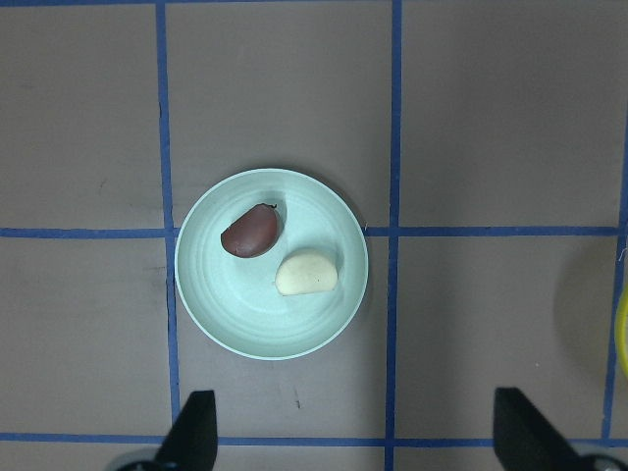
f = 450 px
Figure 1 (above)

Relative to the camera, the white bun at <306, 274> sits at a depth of 45.1 cm.
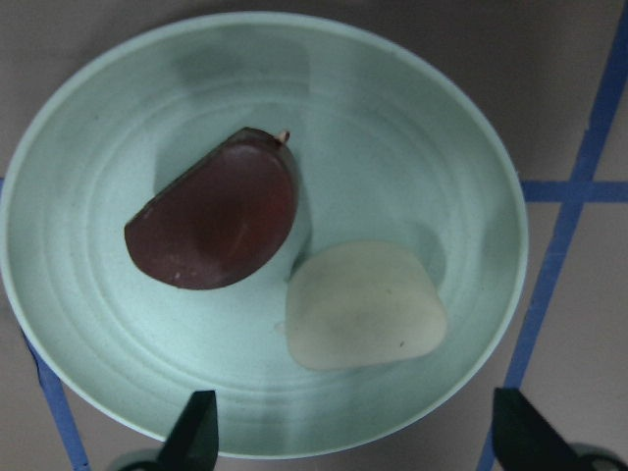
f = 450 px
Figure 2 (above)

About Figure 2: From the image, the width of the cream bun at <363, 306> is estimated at 5.8 cm.
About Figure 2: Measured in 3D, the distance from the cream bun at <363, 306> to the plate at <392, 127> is 6.7 cm.
